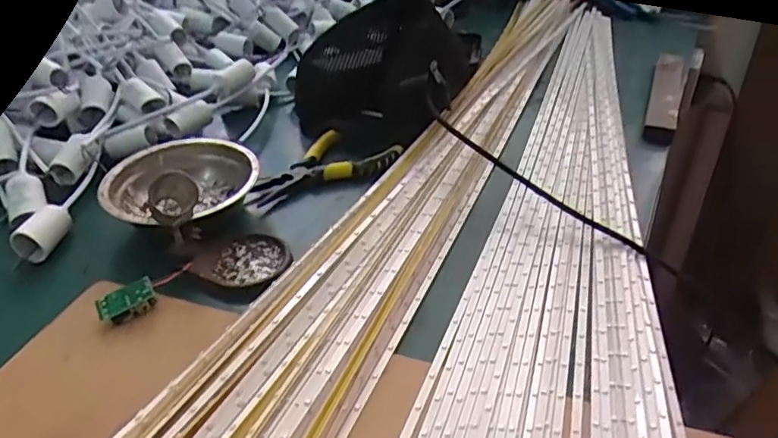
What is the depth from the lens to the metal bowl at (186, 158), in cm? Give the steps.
Edge pixels: (97, 189), (259, 171)
True span parallel to the image plane ≈ 14.0 cm
Apparent span = √((259 - 97)² + (189 - 171)²) = 163 px
Focal length ≈ 590 px
Distance from the camera = focal length × true span / apparent span = 590 × 14.0 / 163 = 50.7 cm
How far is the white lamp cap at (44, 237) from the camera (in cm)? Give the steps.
Edge pixels: (18, 256), (67, 210)
True span parallel to the image plane ≈ 5.5 cm
Apparent span = √((67 - 18)² + (256 - 210)²) = 67 px
Distance from the camera = focal length × true span / apparent span = 590 × 5.5 / 67 = 48.4 cm
